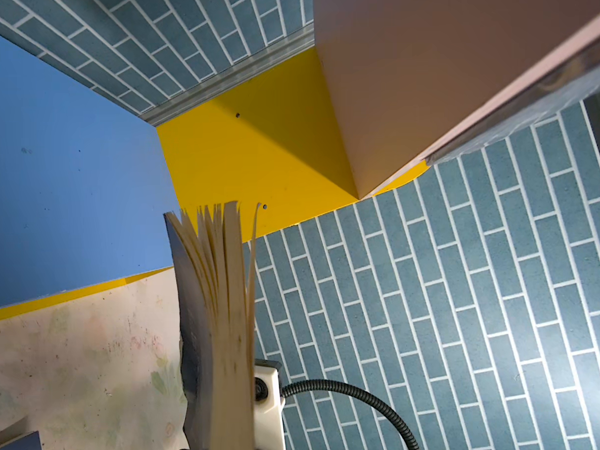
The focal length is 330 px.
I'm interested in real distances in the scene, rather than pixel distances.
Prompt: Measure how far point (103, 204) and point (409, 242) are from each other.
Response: around 0.614 meters

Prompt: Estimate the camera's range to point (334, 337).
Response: around 0.763 meters

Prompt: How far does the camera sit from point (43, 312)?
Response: around 0.341 meters

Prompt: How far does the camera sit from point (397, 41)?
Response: around 0.183 meters

